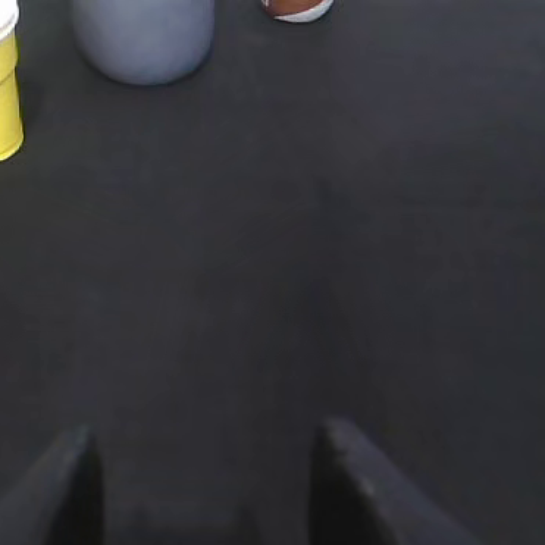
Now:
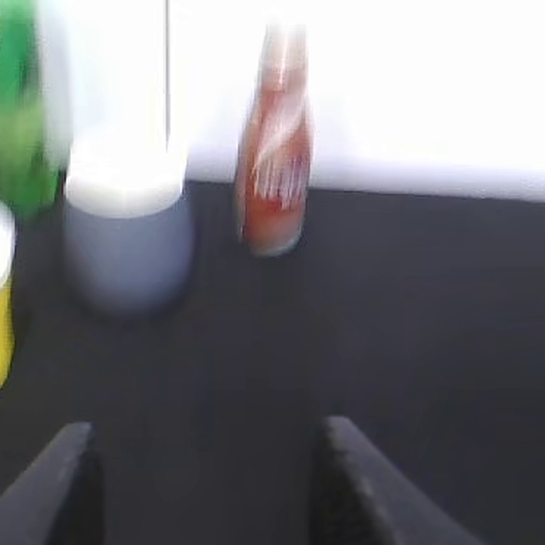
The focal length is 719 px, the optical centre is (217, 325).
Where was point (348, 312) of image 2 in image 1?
[377, 86]
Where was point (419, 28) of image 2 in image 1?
out of view
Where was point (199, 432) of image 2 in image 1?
[216, 200]
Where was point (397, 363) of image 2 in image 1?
[424, 139]
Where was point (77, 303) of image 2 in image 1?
[89, 70]
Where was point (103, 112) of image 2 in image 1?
out of view
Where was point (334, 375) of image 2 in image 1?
[357, 149]
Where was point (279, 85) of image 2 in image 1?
out of view
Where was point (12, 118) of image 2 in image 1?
out of view
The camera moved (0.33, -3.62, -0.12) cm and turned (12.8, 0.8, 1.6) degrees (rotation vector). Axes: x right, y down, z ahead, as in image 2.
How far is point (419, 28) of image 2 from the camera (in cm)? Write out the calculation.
Same point in image 1: out of view, so can't triangulate
Estimated depth ≈ 54.9 cm
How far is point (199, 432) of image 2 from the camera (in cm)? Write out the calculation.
Same point in image 1: (216, 200)
Lens distortion: small
With the camera's turn undone = (216, 200) rotated by (-12.8, -0.8, -1.6) degrees = (205, 362)
Disparity in y = 362 − 432 = -70 px
Pixels from centre = 362 − 325 = 37 px
Depth = (focal length × move down − pixels from centre × move ahead) ÷ disparity = (719 × (-3.62) − 37 × (-0.12)) ÷ (-70) = (-2602.78 − (-4.44)) ÷ (-70) = -2598.34 ÷ (-70) = 37.1 cm
